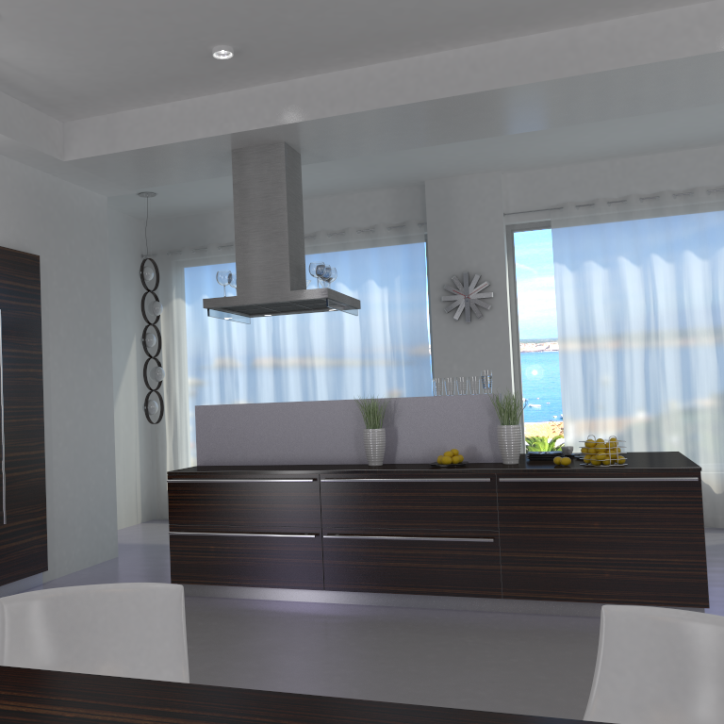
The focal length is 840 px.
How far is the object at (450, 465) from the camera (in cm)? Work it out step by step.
Edge pixels: (430, 465), (466, 466)
Real span ~ 22.9 cm
Span in pixels = sqrt((466 - 430)**2 + (466 - 465)**2) = 36 px
Depth = focal length * real span / span in pixels = 840 * 22.9 / 36 = 534.3 cm
